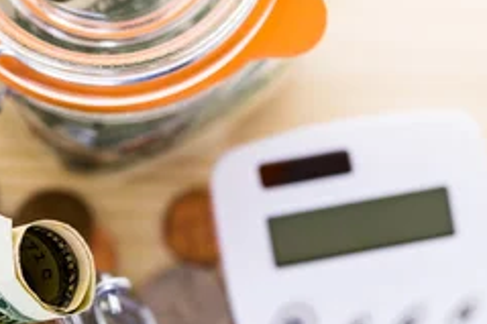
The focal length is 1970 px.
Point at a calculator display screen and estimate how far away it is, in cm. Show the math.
Location: (361, 227)
Edge pixels: (274, 241), (451, 212)
Size in pixels = √((451 − 274)² + (241 − 212)²) = 179 px
True size ≈ 4.1 cm
Distance = focal length × true size / size in pixels = 1970 × 4.1 / 179 = 45.1 cm
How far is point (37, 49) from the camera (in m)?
0.396
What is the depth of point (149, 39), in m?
0.401
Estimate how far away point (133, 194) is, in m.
0.468
